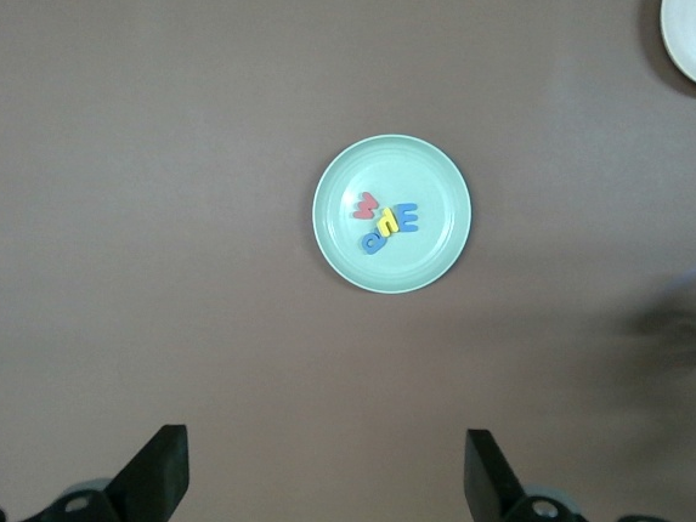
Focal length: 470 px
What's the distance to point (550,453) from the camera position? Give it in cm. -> Seen from the camera, point (550,453) lies at a depth of 65 centimeters.
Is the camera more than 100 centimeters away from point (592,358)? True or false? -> false
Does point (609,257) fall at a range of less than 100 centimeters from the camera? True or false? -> true
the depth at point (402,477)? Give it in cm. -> From where the picture was taken, point (402,477) is about 66 centimeters away.
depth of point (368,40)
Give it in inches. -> The camera sees point (368,40) at a depth of 24 inches.
